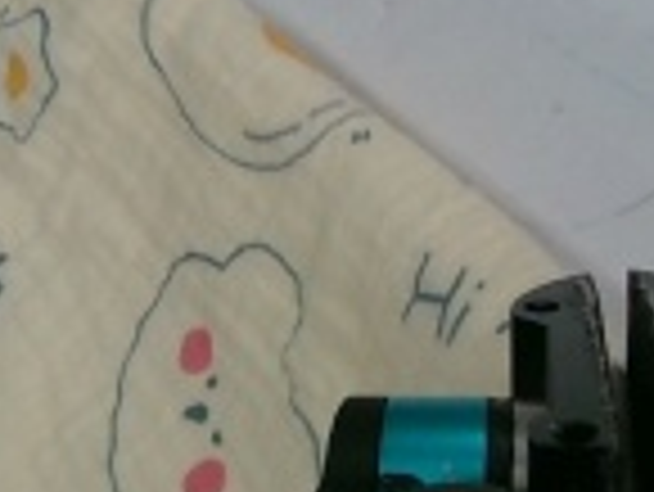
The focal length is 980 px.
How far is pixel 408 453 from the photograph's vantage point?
3.23 inches

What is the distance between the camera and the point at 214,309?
0.576ft

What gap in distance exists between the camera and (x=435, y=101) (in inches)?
7.76

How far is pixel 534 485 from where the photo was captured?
0.074m

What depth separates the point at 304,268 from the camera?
153 mm

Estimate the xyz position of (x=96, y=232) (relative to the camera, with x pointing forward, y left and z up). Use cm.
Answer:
(20.4, 4.3, 0.2)

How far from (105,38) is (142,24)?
0.011m

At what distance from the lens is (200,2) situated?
0.195 meters

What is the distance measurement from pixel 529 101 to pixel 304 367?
7.1cm

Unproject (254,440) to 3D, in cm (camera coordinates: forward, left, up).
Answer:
(17.1, 1.2, -3.3)

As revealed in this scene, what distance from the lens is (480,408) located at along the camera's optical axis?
8.4 cm

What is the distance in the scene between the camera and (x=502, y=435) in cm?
8.2

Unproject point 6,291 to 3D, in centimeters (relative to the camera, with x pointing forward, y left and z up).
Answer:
(21.7, 6.4, -1.0)

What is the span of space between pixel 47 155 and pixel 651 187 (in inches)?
5.02

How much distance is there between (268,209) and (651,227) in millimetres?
64

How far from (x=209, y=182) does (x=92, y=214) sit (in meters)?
0.037

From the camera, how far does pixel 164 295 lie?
0.612ft

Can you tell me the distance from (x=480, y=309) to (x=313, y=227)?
0.040 m
